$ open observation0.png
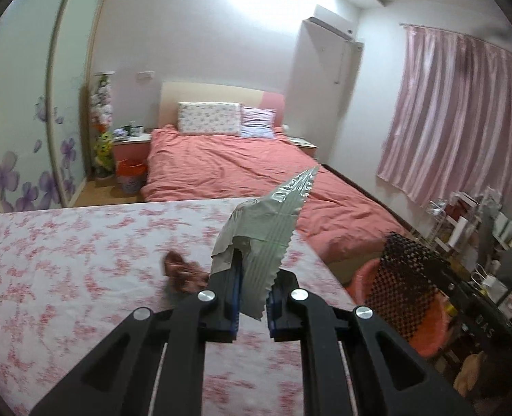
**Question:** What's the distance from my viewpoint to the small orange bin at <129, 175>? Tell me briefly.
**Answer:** About 5.3 ft.

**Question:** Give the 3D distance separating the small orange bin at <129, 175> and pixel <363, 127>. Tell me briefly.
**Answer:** About 9.4 ft, straight-line.

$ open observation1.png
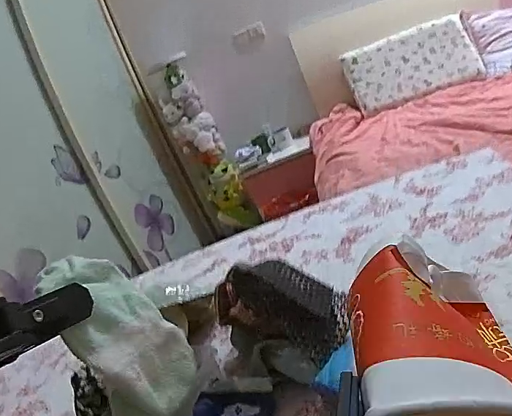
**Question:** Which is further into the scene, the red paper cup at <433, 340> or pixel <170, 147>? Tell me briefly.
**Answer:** Pixel <170, 147>, I'd say.

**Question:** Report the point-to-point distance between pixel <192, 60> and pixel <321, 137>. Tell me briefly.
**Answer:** Close to 2.9 ft.

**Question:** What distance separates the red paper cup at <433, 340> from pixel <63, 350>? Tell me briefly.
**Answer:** ~1.7 ft

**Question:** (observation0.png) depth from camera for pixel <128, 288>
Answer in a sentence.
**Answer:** That's 0.8 ft.

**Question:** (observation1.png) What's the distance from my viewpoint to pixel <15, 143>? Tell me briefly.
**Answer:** Looks like 4.7 ft.

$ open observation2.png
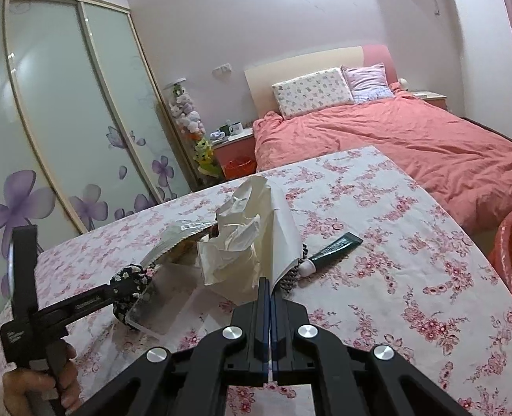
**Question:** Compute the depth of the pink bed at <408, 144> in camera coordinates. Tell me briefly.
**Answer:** Somewhere near 3.1 ft.

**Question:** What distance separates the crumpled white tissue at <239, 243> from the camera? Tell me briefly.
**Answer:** Roughly 0.5 ft.

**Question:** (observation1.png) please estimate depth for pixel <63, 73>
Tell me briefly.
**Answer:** 5.8 ft, roughly.

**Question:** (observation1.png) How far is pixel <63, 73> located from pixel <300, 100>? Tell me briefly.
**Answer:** About 4.0 ft.

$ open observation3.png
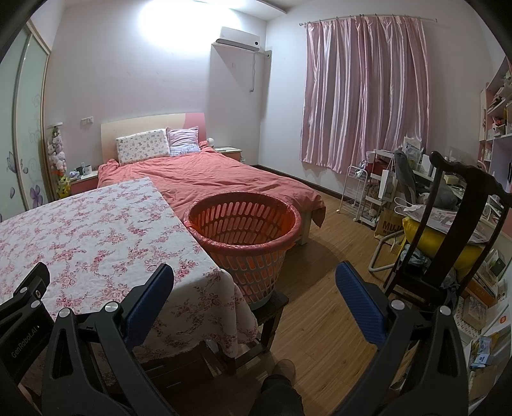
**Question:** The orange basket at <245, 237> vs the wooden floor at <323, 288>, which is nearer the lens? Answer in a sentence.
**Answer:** The nearer one is the orange basket.

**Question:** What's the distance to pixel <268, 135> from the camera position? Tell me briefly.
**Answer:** About 10.2 ft.

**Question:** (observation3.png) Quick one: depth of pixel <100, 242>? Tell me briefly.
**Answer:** 0.9 ft.

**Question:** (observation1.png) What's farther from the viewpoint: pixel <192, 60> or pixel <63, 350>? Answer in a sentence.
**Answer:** It's pixel <192, 60>.

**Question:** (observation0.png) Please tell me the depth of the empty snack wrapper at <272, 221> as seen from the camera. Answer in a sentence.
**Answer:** I'd estimate 0.3 ft.

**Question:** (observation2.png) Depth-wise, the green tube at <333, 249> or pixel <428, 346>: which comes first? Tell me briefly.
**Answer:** pixel <428, 346>

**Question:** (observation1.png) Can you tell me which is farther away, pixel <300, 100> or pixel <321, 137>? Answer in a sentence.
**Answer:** Pixel <300, 100> is more distant.

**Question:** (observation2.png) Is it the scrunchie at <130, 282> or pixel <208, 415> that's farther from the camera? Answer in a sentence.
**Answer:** The scrunchie at <130, 282> is deeper.

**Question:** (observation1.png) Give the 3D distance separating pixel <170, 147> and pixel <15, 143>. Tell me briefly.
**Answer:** Roughly 3.7 ft in a straight line.

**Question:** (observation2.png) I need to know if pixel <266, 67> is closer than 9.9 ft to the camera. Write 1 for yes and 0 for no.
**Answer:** 1

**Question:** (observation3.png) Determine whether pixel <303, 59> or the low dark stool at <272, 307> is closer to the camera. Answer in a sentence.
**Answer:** That's the low dark stool at <272, 307>.

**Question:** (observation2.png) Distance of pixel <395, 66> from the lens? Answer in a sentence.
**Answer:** Pixel <395, 66> sits about 6.1 ft away.

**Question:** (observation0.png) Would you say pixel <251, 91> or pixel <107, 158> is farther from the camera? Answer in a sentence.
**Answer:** Pixel <251, 91> is the farther one.

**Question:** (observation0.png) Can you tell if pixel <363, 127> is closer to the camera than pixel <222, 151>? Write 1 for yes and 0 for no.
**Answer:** 0

